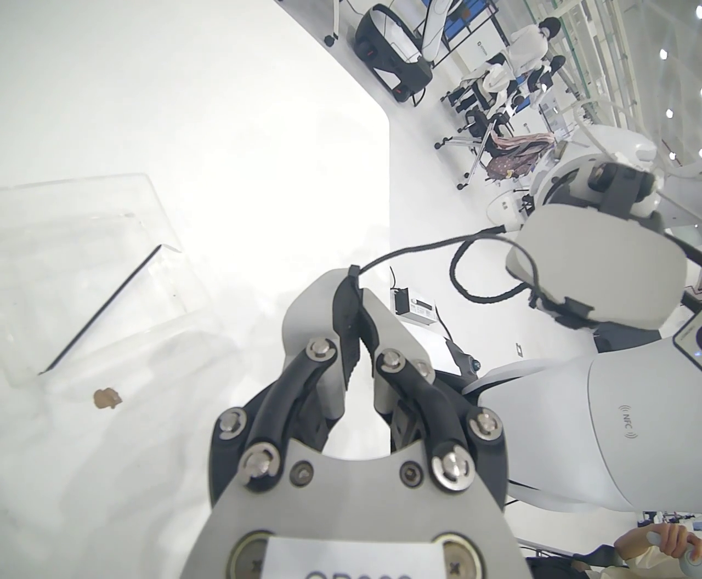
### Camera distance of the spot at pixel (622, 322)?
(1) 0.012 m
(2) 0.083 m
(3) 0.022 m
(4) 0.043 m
2

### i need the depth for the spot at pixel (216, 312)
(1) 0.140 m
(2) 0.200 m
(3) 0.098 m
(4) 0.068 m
2

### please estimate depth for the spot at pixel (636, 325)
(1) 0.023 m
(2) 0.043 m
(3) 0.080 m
3

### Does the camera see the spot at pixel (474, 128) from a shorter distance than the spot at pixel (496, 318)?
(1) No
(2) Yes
1

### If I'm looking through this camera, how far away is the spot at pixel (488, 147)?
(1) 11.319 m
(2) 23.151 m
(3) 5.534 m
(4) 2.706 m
4

